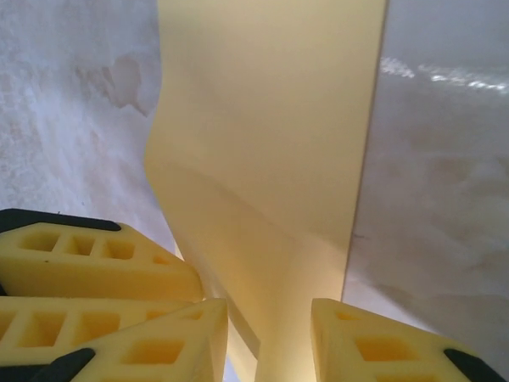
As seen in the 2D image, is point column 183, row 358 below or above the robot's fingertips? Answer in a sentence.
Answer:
In the 2D image, point column 183, row 358 is below the robot's fingertips.
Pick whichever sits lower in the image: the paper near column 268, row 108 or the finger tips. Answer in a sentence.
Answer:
The finger tips are lower in the image.
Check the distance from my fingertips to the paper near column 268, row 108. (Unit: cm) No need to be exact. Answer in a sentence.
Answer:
The paper near column 268, row 108 is 6 cm away.
